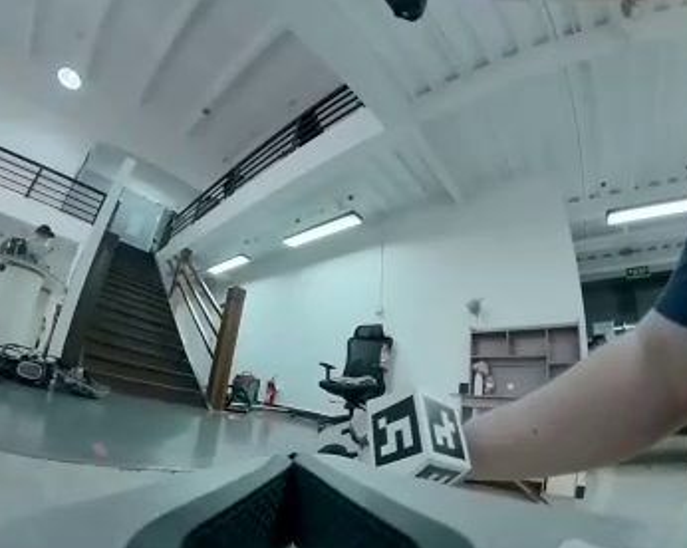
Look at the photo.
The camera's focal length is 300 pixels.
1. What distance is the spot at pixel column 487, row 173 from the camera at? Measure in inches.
122.0 in from the camera.
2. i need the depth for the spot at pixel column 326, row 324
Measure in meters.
It's 3.878 m away.
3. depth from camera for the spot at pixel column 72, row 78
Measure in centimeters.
Estimated at 408.9 cm.
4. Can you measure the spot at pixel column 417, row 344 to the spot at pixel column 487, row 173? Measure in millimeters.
Looks like 1953 mm.
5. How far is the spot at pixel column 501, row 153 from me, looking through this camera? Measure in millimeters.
The depth is 2836 mm.
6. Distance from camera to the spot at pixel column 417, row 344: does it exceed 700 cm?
no
